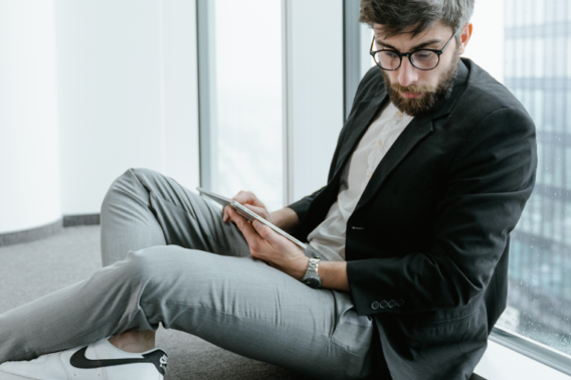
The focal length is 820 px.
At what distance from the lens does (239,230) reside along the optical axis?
71.0 inches

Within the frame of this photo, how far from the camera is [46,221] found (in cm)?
355

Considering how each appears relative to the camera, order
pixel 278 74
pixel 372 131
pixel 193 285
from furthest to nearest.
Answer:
pixel 278 74 > pixel 372 131 > pixel 193 285

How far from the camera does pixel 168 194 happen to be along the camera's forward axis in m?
1.87

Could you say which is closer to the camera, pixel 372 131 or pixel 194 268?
pixel 194 268

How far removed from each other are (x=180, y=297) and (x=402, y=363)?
1.48ft

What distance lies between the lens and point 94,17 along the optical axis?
12.2 feet

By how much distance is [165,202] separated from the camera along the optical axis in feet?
6.07

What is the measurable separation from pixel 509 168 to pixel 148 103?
2.67 meters

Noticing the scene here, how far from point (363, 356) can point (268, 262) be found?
254 millimetres

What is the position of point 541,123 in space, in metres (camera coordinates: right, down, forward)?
(0.54, -0.14, 1.75)

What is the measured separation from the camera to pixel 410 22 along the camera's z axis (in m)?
1.42

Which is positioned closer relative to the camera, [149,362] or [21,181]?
[149,362]

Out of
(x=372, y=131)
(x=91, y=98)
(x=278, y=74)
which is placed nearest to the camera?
(x=372, y=131)

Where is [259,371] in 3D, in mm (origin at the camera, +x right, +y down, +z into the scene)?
(-59, 407, 1859)

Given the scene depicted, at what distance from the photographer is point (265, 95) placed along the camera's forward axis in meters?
3.37

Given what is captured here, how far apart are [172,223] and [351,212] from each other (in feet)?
1.42

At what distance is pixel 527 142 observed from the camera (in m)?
1.45

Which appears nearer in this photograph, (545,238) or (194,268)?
(194,268)

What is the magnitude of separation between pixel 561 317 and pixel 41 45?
2.46m

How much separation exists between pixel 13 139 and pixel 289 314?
2.18 meters

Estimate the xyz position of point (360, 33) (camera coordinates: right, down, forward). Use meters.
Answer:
(0.21, -0.45, 2.32)

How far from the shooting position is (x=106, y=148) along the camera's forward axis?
12.6ft
